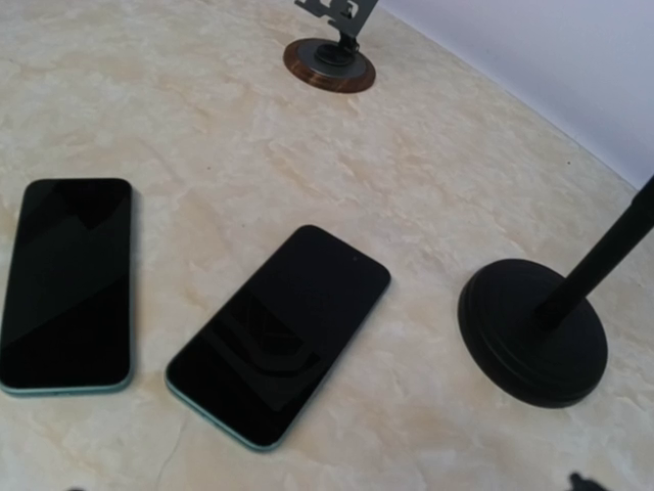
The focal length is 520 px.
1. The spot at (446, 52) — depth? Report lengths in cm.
approx. 59.9 centimeters
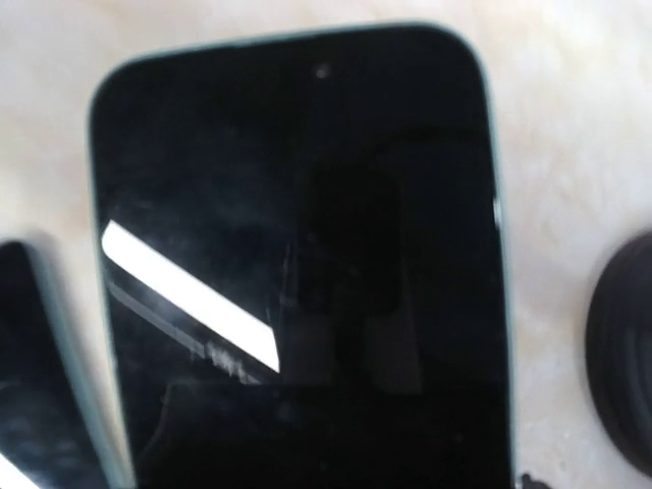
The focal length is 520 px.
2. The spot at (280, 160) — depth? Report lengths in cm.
approx. 8.4 centimeters
